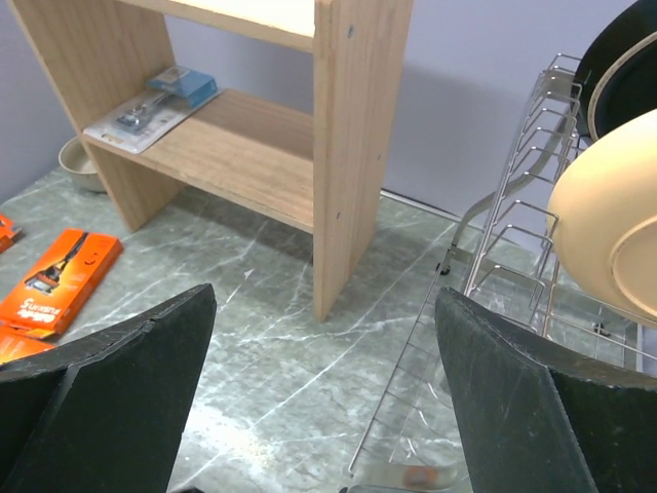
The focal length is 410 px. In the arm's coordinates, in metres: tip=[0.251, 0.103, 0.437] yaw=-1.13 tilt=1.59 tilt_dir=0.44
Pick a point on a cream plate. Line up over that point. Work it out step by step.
Cream plate: at (603, 200)
Spot straight below the gripper: below the picture
Error right in the picture ≈ 0.145 m
Error up in the picture ≈ 0.074 m
Picture right, in the arm's axes = (cos(yaw), sin(yaw)) = (cos(-1.13), sin(-1.13)) = (0.427, -0.904)
Picture up, in the arm's axes = (-sin(yaw), cos(yaw)) = (0.904, 0.427)
Move = error right × picture right + error up × picture up = 0.145 × (0.427, -0.904) + 0.074 × (0.904, 0.427) = (0.129, -0.099) m
Goal = tip + move = (0.251, 0.103) + (0.129, -0.099) = (0.380, 0.004) m
Length of the move = √(0.129² + (-0.099)²) = 0.163 m
Lined up to begin with (within 0.02 m)? 0.163 ≥ 0.02, so no
